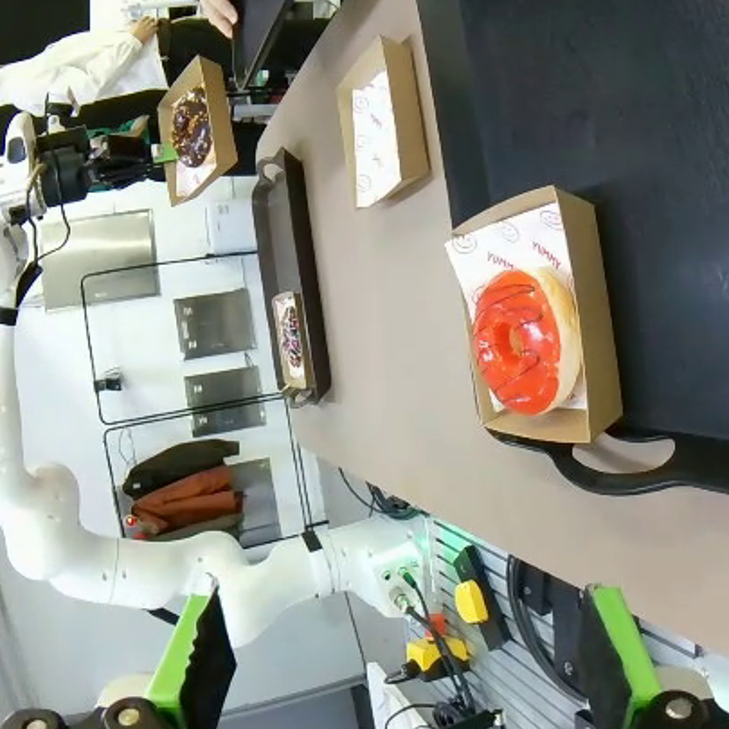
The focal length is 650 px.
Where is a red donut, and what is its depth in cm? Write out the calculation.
Location: (524, 332)
Edges: (527, 272), (527, 414)
Apparent size = 414 - 272 = 142 px
True size: about 8.9 cm
Depth = focal length * true size / apparent size = 650 * 8.9 / 142 = 40.7 cm
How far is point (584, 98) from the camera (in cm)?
33.8
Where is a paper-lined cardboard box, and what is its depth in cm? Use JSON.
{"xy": [189, 182], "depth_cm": 67.0}
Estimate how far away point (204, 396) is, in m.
4.266
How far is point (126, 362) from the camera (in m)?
4.079
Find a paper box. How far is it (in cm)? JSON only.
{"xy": [544, 227], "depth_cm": 37.3}
